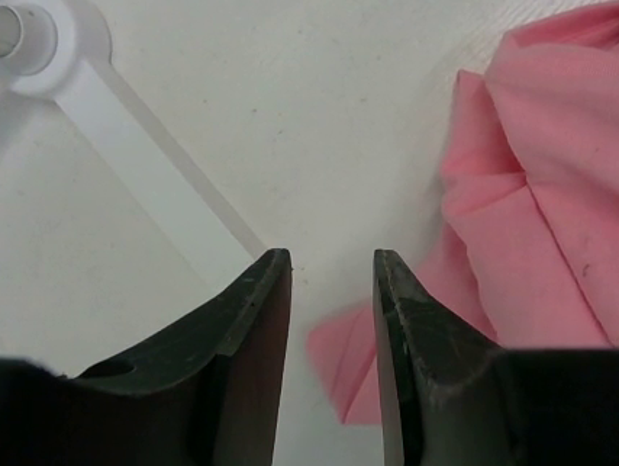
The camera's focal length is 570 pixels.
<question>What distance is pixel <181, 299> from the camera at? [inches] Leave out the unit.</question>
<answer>12.2</answer>
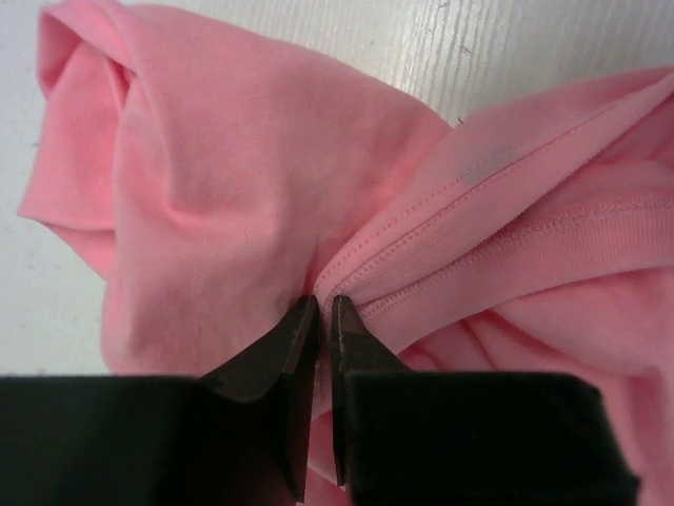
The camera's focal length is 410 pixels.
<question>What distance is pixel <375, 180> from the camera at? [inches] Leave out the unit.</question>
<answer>5.9</answer>
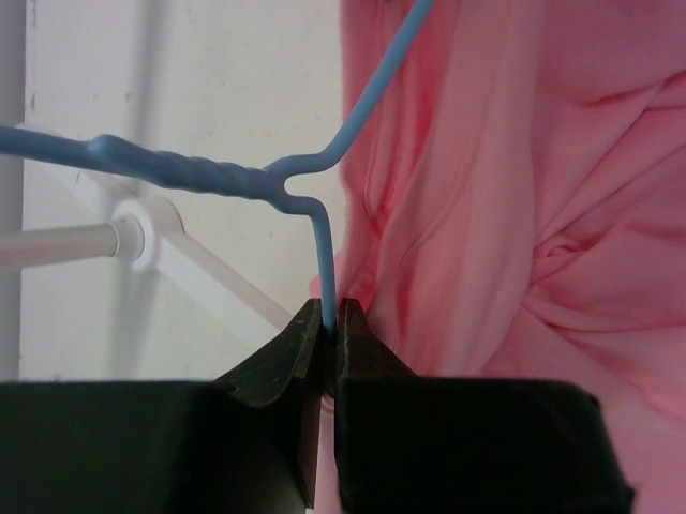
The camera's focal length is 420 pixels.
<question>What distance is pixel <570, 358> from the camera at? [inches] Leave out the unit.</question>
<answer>6.6</answer>
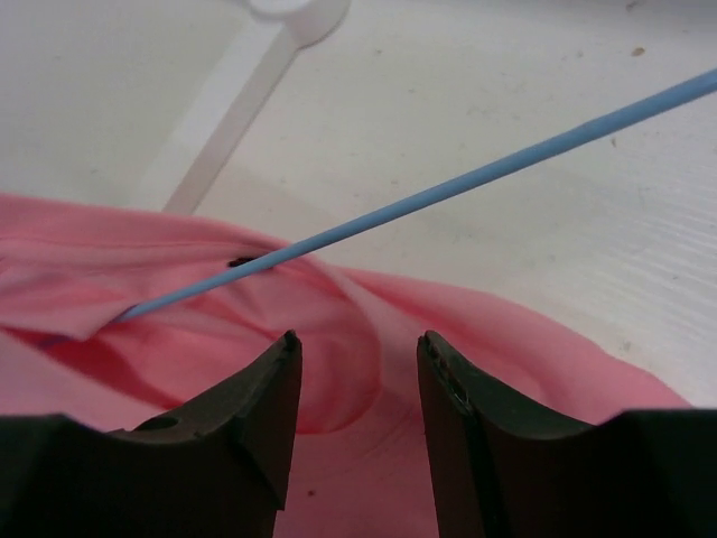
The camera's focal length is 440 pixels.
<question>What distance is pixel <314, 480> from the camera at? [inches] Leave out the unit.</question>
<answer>7.3</answer>
